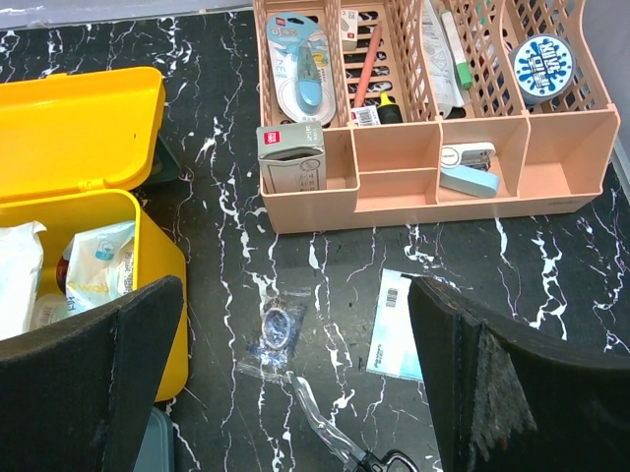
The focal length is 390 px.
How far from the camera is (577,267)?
390 mm

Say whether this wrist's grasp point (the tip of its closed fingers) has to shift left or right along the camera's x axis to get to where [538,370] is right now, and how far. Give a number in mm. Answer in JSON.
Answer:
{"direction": "right", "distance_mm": 47}

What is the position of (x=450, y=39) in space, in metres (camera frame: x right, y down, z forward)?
(0.167, -0.248, 0.475)

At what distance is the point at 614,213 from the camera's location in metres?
0.410

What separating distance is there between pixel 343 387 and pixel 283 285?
0.112 m

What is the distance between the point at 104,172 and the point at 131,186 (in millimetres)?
53

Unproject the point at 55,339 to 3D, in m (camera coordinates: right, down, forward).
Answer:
(-0.055, 0.021, 0.081)

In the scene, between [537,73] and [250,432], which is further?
[537,73]

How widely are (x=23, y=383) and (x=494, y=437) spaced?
0.302ft

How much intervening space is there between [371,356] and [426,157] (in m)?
0.201

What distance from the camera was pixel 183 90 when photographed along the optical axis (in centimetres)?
47.8

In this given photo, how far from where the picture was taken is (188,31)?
1.682 ft

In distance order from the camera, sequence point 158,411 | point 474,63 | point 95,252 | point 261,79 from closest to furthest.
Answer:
point 95,252 < point 158,411 < point 261,79 < point 474,63

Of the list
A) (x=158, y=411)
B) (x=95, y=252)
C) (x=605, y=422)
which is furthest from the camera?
(x=158, y=411)

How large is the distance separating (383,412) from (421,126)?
26.1 cm

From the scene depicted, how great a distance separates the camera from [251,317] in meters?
0.379

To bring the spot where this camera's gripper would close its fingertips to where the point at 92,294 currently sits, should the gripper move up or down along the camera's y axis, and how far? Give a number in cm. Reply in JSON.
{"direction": "down", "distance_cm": 2.6}

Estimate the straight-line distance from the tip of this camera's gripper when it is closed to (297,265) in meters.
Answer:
0.247

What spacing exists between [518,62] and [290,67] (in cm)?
24.3

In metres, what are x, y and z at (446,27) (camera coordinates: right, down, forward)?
(0.165, -0.268, 0.483)

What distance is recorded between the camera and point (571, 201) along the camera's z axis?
15.00 inches

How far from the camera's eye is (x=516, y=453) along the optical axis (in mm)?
77

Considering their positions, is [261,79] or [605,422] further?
[261,79]

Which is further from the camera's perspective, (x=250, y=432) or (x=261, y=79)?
(x=261, y=79)

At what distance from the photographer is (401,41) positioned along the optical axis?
1.482 feet

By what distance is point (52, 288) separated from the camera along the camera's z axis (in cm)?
36.9

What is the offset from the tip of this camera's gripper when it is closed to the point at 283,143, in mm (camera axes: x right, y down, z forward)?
(-18, -93, 158)
